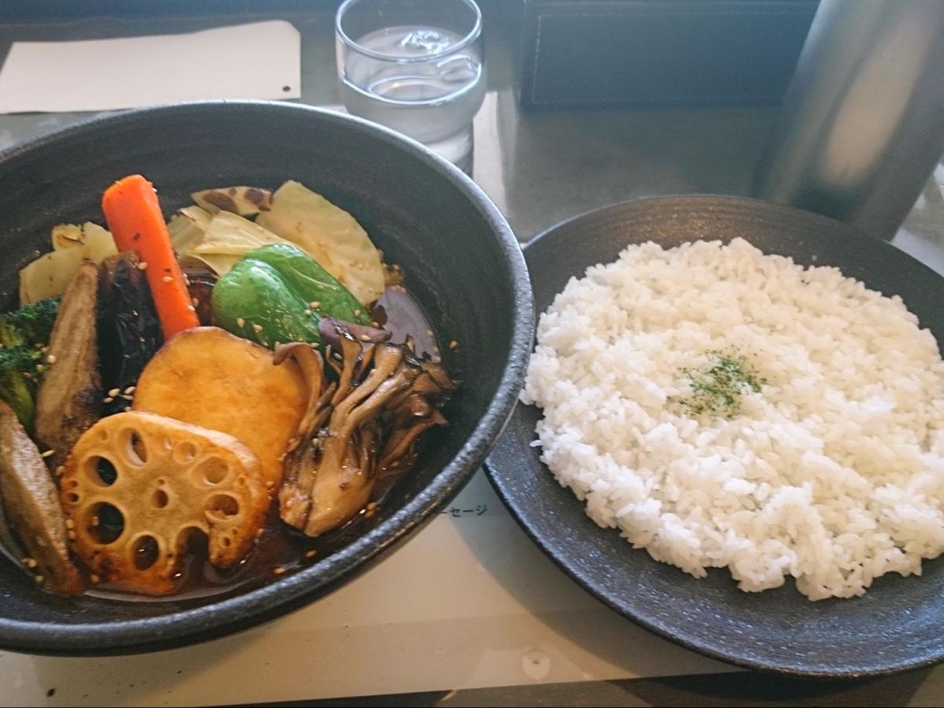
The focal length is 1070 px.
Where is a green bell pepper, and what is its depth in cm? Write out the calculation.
Location: (282, 296)
Edge pixels: (213, 294), (366, 307)
Size in the image = sqrt((366 - 213)**2 + (307 - 294)**2) = 154 px
True size ~ 5.7 cm
Depth = focal length * true size / size in the image = 1070 * 5.7 / 154 = 39.6 cm
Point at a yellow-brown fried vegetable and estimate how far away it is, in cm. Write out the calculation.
Location: (227, 391)
Edge pixels: (154, 357), (297, 426)
Size in the image = sqrt((297 - 154)**2 + (426 - 357)**2) = 159 px
True size ~ 5.6 cm
Depth = focal length * true size / size in the image = 1070 * 5.6 / 159 = 37.7 cm
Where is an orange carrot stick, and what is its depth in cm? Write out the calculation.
Location: (151, 248)
Edge pixels: (119, 180), (185, 327)
Size in the image = sqrt((185 - 119)**2 + (327 - 180)**2) = 161 px
True size ~ 6.0 cm
Depth = focal length * true size / size in the image = 1070 * 6.0 / 161 = 39.9 cm
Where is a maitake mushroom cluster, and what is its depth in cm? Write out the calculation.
Location: (355, 422)
Edge pixels: (303, 532), (393, 344)
Size in the image = sqrt((393 - 303)**2 + (532 - 344)**2) = 208 px
True size ~ 7.3 cm
Depth = focal length * true size / size in the image = 1070 * 7.3 / 208 = 37.6 cm
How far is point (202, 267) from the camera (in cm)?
42.7
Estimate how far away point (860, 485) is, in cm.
43.5
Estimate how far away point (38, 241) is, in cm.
41.7
